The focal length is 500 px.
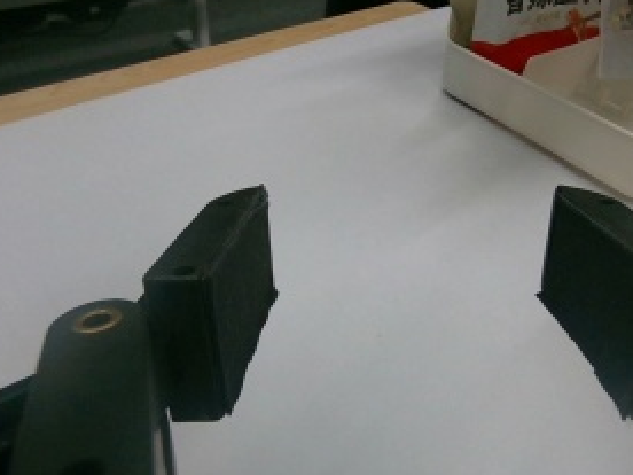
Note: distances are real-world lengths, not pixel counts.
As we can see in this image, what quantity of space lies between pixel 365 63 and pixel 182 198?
25.4 cm

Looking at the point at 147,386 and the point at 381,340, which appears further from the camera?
the point at 381,340

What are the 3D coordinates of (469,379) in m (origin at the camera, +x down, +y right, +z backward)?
(0.071, 0.076, -0.240)

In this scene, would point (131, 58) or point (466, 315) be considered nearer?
point (466, 315)

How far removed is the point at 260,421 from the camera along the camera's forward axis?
8.75 inches

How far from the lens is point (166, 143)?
14.55 inches

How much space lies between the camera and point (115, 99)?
0.408 metres

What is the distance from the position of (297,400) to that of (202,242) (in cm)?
16.2

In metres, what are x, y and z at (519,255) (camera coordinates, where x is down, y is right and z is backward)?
(0.012, 0.130, -0.305)

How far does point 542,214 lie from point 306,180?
0.552ft

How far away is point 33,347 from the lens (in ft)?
0.808

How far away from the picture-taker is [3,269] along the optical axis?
28.0cm

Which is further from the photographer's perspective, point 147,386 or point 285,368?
point 285,368

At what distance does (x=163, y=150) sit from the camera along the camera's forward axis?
1.197 ft

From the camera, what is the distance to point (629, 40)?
0.340 m

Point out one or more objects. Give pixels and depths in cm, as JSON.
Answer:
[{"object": "tray", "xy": [567, 120], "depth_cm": 35.6}]

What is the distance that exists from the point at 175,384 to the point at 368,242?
23.4 cm

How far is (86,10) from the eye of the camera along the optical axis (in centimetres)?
197.7
